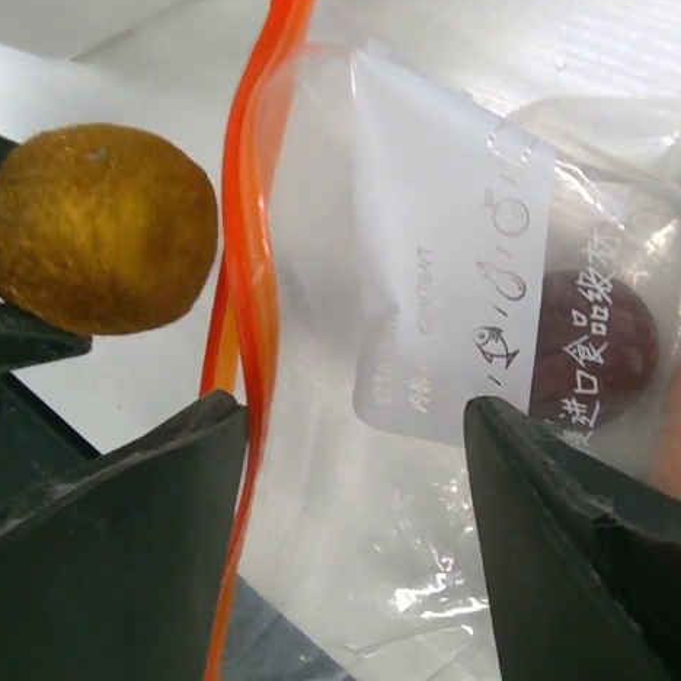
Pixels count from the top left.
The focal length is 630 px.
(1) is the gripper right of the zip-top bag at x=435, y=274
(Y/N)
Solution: N
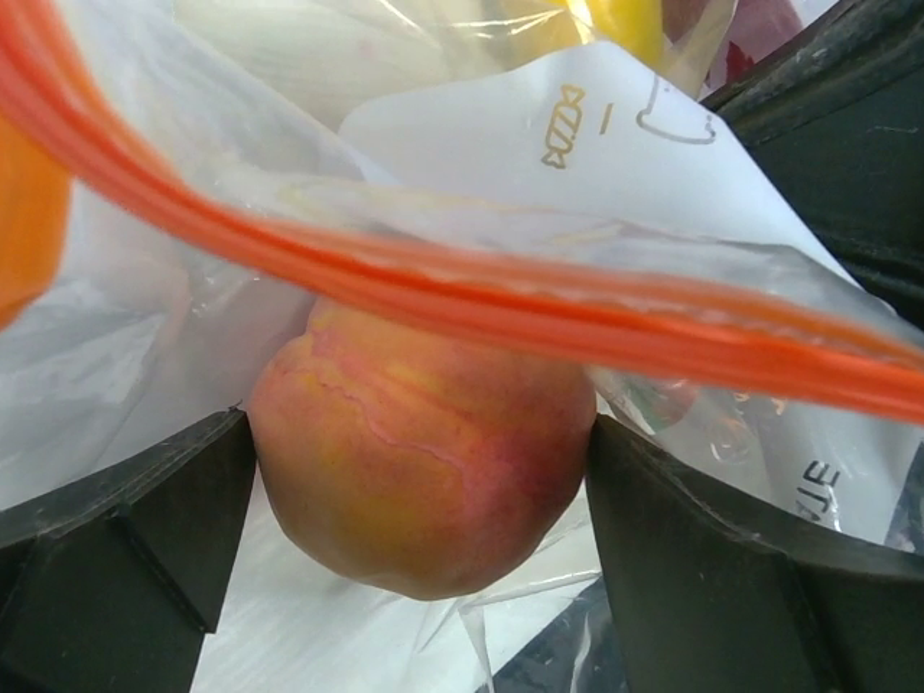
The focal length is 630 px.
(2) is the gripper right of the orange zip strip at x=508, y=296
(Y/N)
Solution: N
